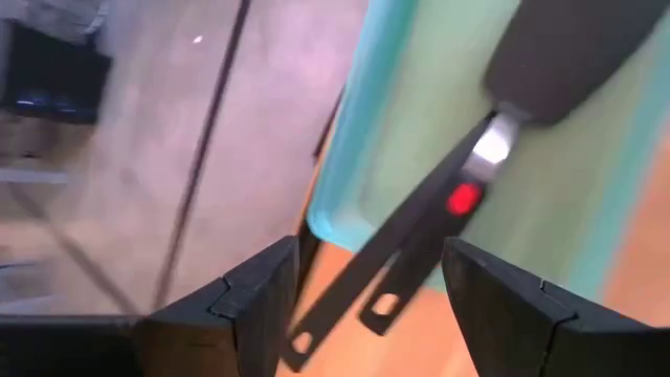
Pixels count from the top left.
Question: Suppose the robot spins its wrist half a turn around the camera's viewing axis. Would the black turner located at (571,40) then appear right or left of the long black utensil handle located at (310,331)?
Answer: left

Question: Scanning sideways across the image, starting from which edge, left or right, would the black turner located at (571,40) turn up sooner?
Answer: right

